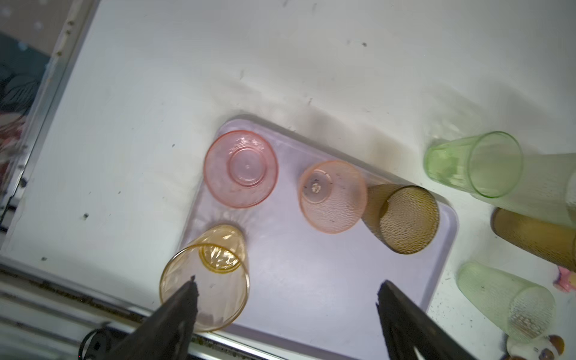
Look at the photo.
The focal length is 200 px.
**Question:** From the camera's view, does the tray @ x=319, y=274 sit to the right or to the left of the amber tumbler @ x=517, y=231?
[A] right [B] left
**Answer:** [B] left

**Question:** Does a forward move of 3 inches take the gripper's fingertips past the amber tumbler @ x=517, y=231?
[A] Yes [B] No
**Answer:** [B] No

